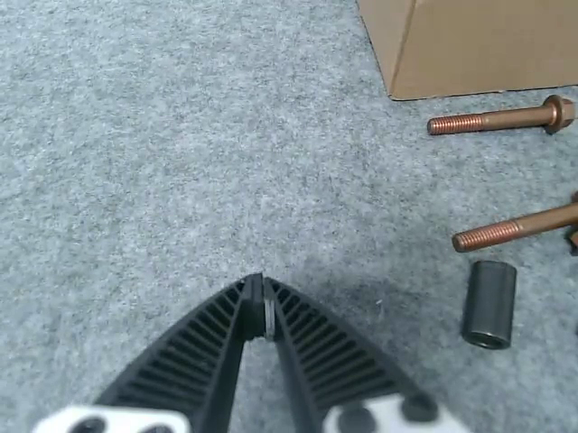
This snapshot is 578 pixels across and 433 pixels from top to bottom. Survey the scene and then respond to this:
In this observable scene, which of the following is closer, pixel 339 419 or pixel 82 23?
pixel 339 419

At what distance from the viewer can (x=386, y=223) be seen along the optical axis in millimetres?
202

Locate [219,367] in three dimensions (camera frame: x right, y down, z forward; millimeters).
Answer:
(-15, 33, 88)

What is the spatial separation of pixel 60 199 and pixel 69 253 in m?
0.03

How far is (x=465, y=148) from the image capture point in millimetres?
225

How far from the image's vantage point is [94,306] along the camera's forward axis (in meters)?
0.18

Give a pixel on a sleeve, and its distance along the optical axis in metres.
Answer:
(488, 302), 0.167 metres

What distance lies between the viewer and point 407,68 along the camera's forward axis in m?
0.22

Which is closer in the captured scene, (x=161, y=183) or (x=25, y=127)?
(x=161, y=183)

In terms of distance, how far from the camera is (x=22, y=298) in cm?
18.6

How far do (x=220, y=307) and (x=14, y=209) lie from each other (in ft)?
0.51

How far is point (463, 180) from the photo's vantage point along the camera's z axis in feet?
0.70

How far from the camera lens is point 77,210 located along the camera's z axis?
0.21 metres

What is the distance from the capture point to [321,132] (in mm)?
233

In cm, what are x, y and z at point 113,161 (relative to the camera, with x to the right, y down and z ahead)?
(-9.5, -3.0, 22.3)

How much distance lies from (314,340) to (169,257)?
11.7 centimetres

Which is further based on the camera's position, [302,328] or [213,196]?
[213,196]

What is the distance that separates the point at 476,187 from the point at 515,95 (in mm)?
76

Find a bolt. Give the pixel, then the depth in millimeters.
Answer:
[497,118], 223 millimeters
